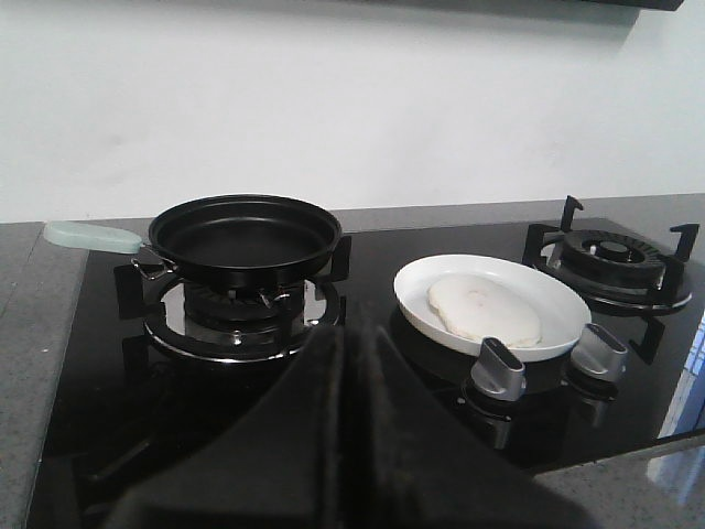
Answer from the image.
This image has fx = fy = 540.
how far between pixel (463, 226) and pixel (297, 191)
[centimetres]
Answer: I get 24.4 centimetres.
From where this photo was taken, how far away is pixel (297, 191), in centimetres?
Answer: Around 78.2 centimetres.
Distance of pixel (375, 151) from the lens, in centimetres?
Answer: Approximately 79.7 centimetres.
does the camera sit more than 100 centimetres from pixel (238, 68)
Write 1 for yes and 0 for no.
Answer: 0
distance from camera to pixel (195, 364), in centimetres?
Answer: The camera is 43.2 centimetres from pixel (195, 364).
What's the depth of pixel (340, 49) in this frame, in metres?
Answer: About 0.718 metres from the camera.
